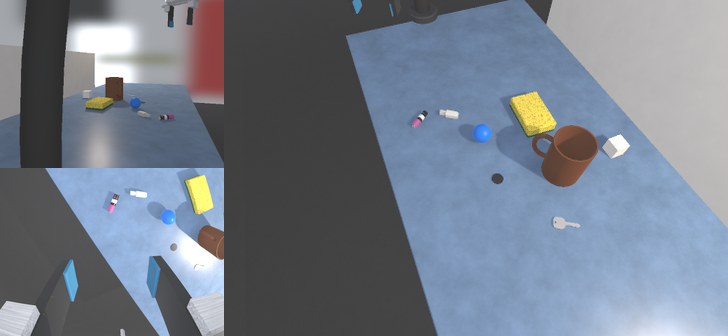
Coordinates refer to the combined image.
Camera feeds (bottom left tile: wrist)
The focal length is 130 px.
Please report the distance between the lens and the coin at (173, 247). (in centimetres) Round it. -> 39 cm from the camera.
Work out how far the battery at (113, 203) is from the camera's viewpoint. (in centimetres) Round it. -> Depth: 32 cm.
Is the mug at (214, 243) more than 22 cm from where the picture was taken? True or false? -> true
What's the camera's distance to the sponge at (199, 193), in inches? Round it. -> The sponge at (199, 193) sits about 12 in away.
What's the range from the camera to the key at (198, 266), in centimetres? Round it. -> It's roughly 43 cm from the lens.
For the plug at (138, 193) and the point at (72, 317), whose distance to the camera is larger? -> The point at (72, 317) lies farther out.
